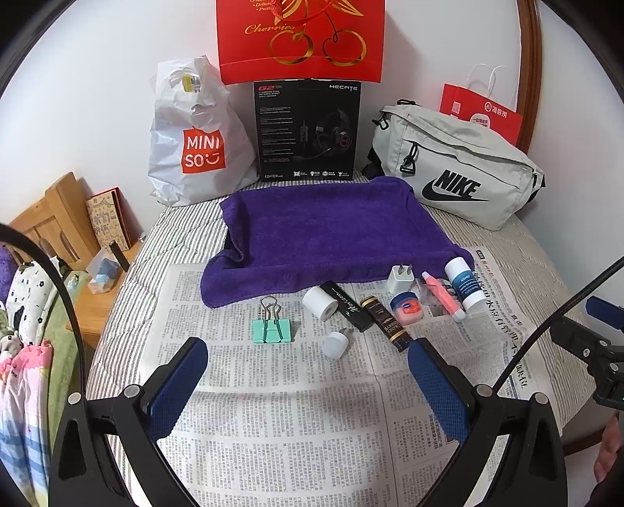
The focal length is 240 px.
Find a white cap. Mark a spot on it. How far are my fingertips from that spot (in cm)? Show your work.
Where the fingertips would meet: pixel (308, 333), depth ≈ 13.1 cm
White cap: pixel (335, 345), depth ≈ 23.7 cm
Ahead = object depth - fingertip depth = 23.7 - 13.1 = 10.6 cm
Right of the fingertips ≈ 2.8 cm
Down from the fingertips ≈ 4.1 cm
Total distance = √(ahead² + right² + down²) = √(10.6² + 2.8² + 4.1²) = 11.7 cm
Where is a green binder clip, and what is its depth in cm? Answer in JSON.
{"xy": [272, 330], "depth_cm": 25.5}
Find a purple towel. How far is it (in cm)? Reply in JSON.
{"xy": [332, 226], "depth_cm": 39.2}
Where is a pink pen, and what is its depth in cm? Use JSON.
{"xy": [443, 296], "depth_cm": 28.4}
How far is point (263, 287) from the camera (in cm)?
29.4
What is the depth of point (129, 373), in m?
0.214
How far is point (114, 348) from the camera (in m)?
0.236
